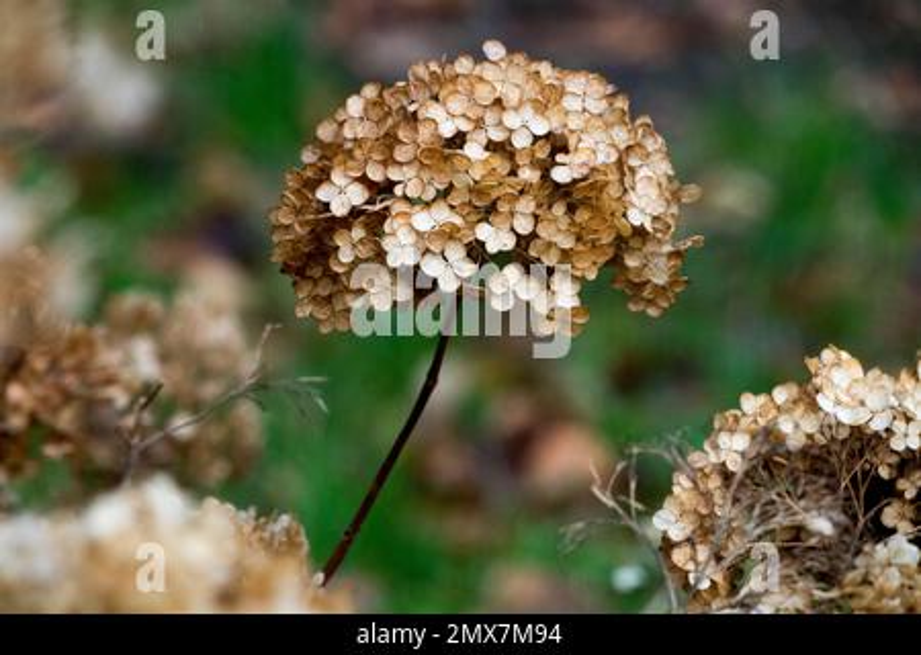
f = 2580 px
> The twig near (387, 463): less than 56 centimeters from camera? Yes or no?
No
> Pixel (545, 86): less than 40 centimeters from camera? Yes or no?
No
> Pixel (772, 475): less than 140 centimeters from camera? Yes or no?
Yes
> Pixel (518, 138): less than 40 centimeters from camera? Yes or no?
No
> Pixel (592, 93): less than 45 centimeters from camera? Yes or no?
No
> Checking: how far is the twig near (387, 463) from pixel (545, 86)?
About 138 millimeters
